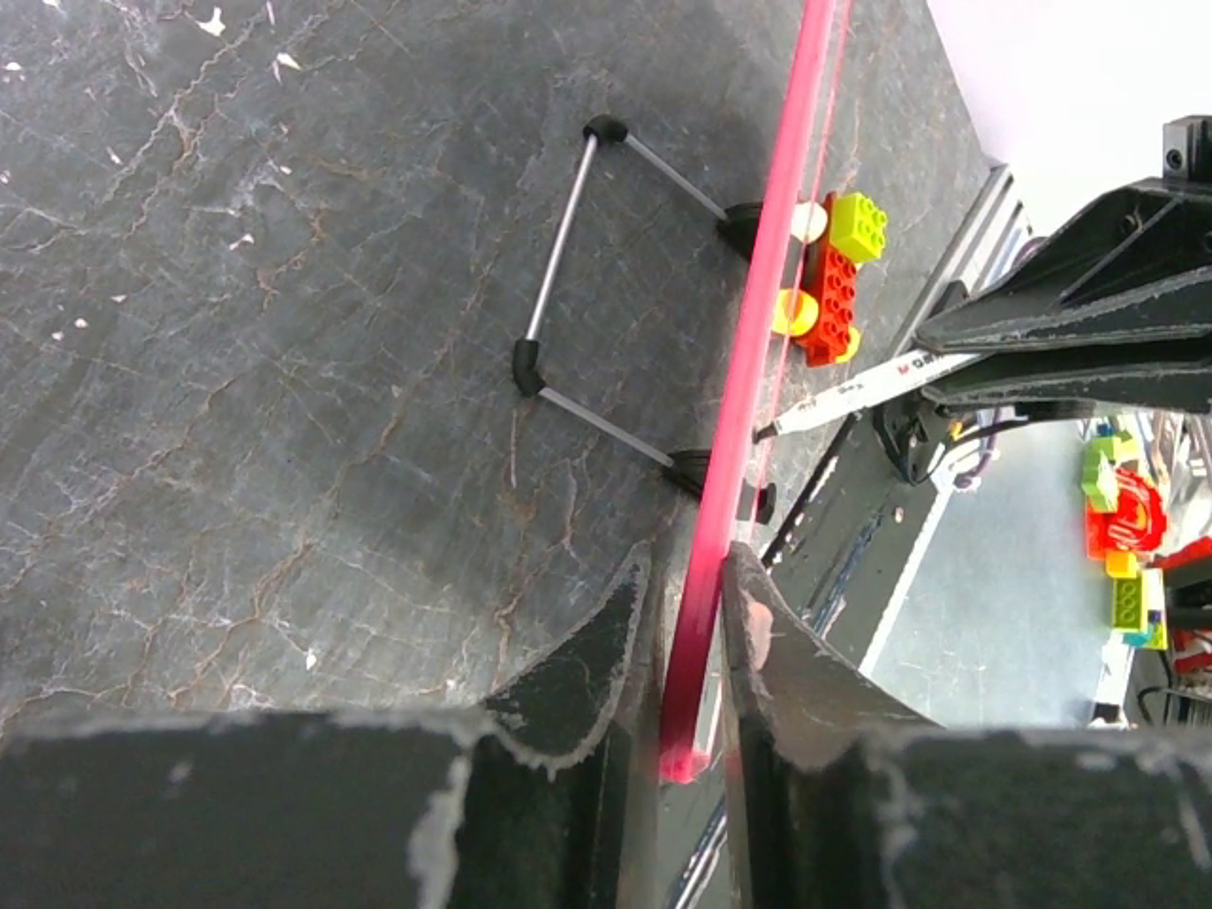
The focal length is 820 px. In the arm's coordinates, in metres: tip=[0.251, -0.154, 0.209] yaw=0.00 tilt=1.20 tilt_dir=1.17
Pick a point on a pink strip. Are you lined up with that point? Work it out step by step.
Pink strip: at (731, 444)
Going straight down, the gripper lands at: (293, 572)
Offset right in the image ≈ -0.003 m
Offset up in the image ≈ 0.019 m
Image right, in the arm's axes = (cos(yaw), sin(yaw)) = (cos(0.00), sin(0.00)) = (1.000, 0.000)
Image up, in the arm's axes = (-sin(yaw), cos(yaw)) = (0.000, 1.000)
Move = offset right × image right + offset up × image up = -0.003 × (1.000, 0.000) + 0.019 × (0.000, 1.000) = (-0.003, 0.019) m
New position = tip + move = (0.251, -0.154) + (-0.003, 0.019) = (0.248, -0.135) m
Distance to move = √((-0.003)² + 0.019²) = 0.019 m
Lined up (within 0.02 m)? 0.019 < 0.02, so yes
